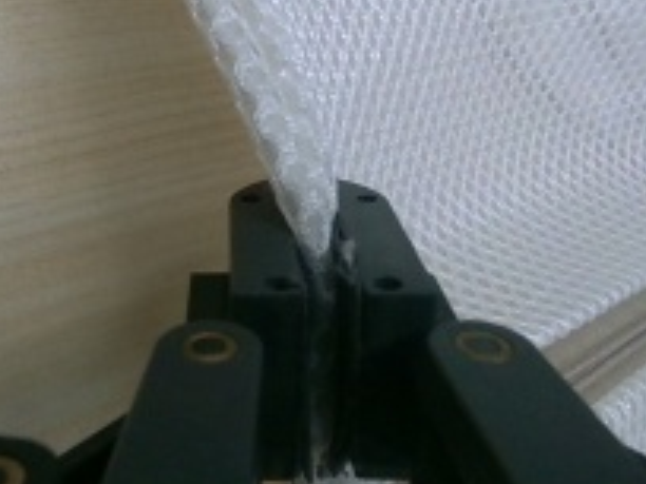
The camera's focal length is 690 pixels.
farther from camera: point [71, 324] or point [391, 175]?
point [391, 175]
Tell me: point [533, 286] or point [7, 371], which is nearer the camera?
point [7, 371]
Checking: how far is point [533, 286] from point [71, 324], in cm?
10.6
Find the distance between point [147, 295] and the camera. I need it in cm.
12.2
